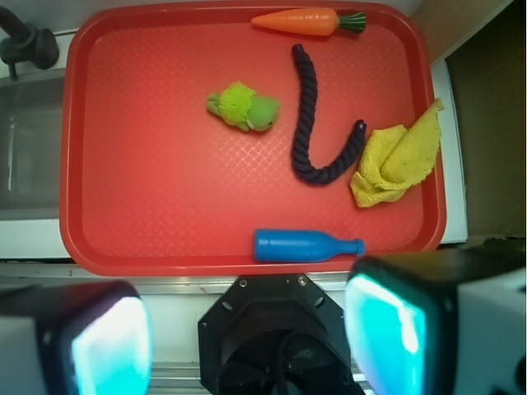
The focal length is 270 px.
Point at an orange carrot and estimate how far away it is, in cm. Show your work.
Position in the image: (300, 20)
Edge pixels: (251, 21), (365, 21)
Size in pixels = 365 - 251 = 114 px
Actual size ≈ 12.9 cm
Distance from the camera = focal length * actual size / size in pixels = 270 * 12.9 / 114 = 30.6 cm
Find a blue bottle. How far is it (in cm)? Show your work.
Position in the image: (304, 245)
Edge pixels: (254, 246), (365, 246)
Size in pixels = 365 - 254 = 111 px
Actual size ≈ 11.3 cm
Distance from the camera = focal length * actual size / size in pixels = 270 * 11.3 / 111 = 27.5 cm
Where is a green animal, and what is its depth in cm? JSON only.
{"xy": [244, 108], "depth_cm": 26.1}
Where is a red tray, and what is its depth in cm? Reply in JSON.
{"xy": [149, 198], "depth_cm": 29.1}
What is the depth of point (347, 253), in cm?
28.2
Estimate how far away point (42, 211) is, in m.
0.293
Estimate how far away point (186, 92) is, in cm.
29.9
